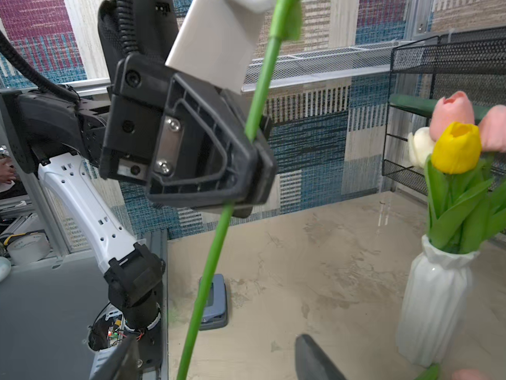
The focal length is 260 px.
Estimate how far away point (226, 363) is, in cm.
41.6
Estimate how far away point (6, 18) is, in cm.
53.4
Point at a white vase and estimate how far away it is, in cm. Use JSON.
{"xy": [439, 279], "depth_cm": 31.2}
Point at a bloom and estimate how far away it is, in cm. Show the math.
Location: (501, 126)
Edges: (500, 105), (500, 151)
Size in the image = 151 - 105 = 46 px
Physical size ≈ 4.3 cm
Depth = focal length × physical size / size in the image = 260 × 4.3 / 46 = 24.3 cm
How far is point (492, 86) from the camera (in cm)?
54.4
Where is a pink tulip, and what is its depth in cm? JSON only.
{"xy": [452, 110], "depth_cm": 24.4}
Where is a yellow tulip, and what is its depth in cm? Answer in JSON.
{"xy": [455, 158], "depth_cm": 23.6}
